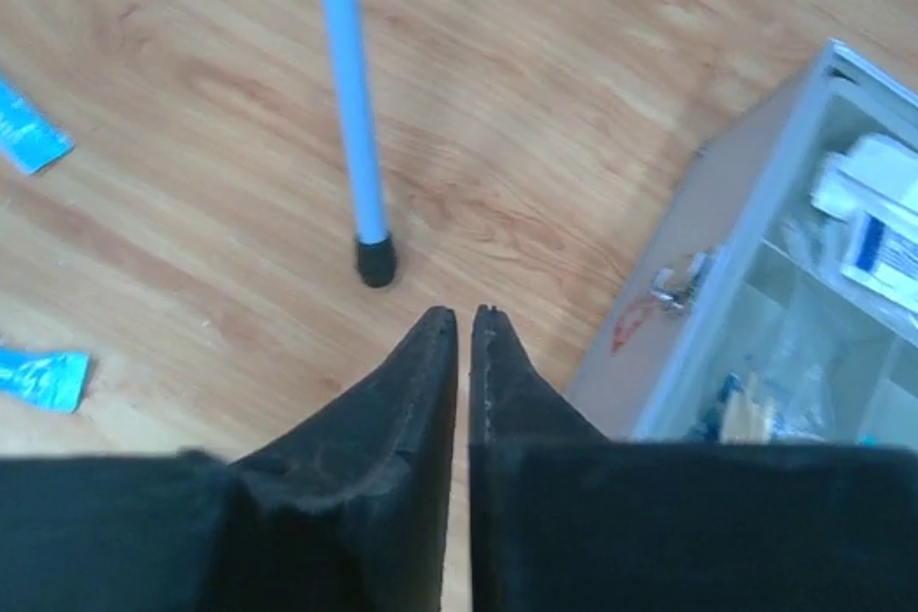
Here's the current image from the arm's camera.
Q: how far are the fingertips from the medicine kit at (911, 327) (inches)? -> 9.3 inches
